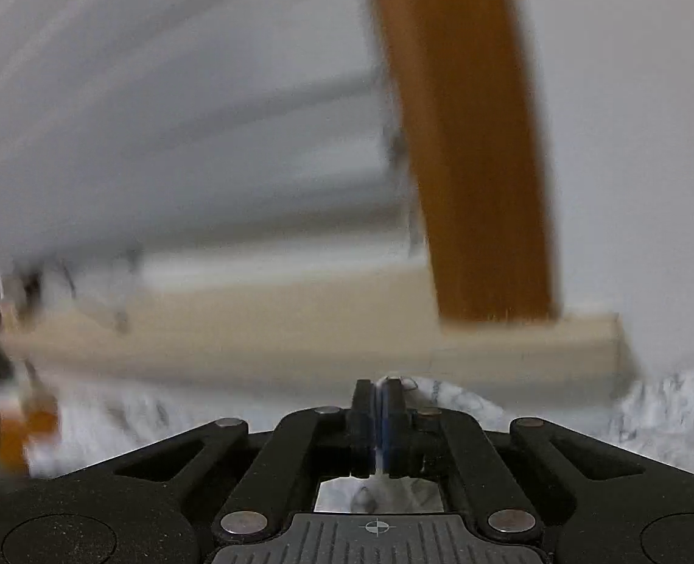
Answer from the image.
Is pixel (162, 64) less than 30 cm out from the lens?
no
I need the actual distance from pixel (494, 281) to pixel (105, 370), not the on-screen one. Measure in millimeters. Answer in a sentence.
A straight line from pixel (494, 281) to pixel (105, 370) would be 439 mm long.
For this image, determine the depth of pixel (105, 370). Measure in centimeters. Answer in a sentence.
The distance from the camera to pixel (105, 370) is 47.5 cm.
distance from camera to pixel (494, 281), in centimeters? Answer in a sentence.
From where the picture was taken, pixel (494, 281) is about 27.2 cm away.
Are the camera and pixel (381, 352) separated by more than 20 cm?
yes
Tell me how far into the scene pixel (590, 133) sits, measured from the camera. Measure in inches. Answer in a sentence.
The z-distance from the camera to pixel (590, 133) is 9.0 in.
